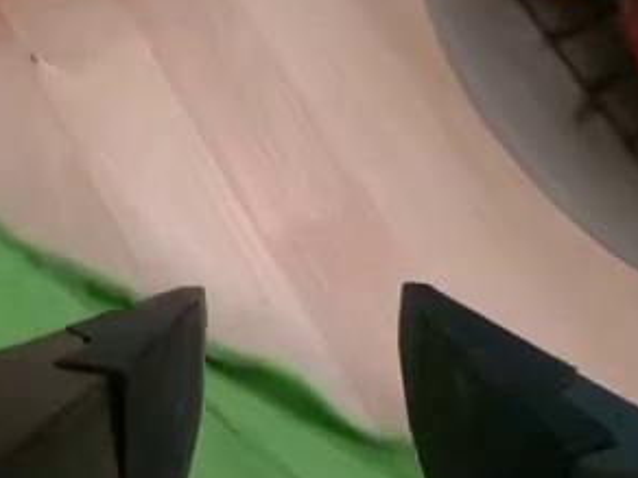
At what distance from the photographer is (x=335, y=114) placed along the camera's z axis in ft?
0.977

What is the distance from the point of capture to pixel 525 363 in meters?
0.080

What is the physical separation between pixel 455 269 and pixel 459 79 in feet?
0.281

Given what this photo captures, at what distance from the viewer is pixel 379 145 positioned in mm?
298

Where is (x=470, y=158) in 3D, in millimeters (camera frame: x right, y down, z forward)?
(63, -35, 305)

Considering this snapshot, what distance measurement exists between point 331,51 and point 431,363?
0.235 metres

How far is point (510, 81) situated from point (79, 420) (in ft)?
0.972

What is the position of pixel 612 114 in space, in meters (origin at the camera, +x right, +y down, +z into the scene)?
(0.128, -0.055, 0.323)

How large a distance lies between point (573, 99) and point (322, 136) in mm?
116

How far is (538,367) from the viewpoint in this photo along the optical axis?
0.258 ft

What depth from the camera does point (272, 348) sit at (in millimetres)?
268

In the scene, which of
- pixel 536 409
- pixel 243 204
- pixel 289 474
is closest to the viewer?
pixel 536 409

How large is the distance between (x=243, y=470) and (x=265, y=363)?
0.037 meters

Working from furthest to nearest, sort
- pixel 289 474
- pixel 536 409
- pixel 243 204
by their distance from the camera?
pixel 243 204
pixel 289 474
pixel 536 409

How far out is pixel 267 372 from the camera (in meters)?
0.240

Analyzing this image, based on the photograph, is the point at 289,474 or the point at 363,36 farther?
the point at 363,36

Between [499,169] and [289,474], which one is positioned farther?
[499,169]

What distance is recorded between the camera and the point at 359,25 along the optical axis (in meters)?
0.312

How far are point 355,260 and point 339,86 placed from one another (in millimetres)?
77

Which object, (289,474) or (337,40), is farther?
(337,40)

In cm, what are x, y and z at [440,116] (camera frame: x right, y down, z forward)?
(5.1, -5.3, 30.7)

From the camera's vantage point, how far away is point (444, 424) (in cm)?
8.9

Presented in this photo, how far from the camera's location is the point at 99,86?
281 mm
